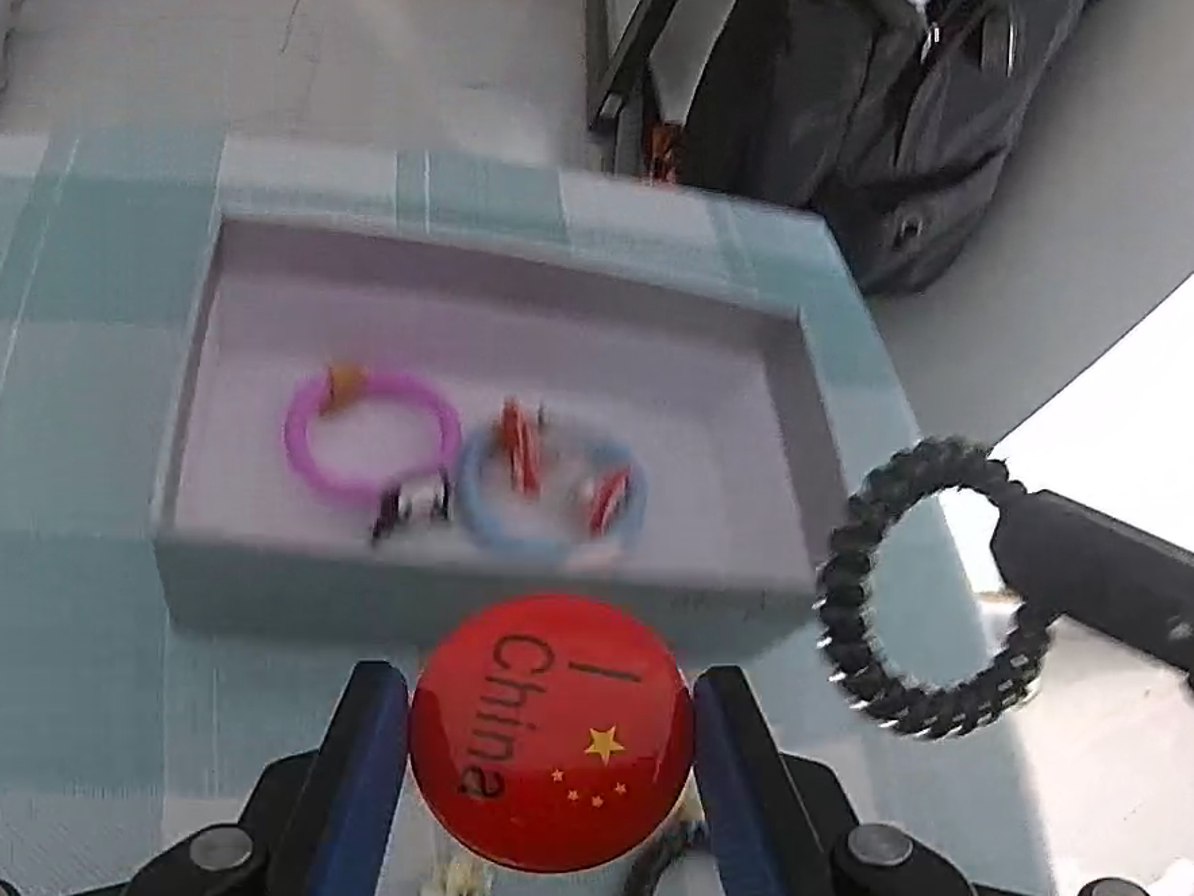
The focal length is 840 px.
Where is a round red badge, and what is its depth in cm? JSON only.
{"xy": [551, 731], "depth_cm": 11.5}
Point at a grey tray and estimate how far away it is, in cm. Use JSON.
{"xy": [472, 303], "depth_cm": 24.6}
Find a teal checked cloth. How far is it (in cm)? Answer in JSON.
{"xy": [6, 580], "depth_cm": 19.5}
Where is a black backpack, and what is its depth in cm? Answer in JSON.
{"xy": [978, 12], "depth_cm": 37.2}
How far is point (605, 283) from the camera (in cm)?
24.2
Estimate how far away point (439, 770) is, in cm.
11.4
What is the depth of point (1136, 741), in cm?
95.3
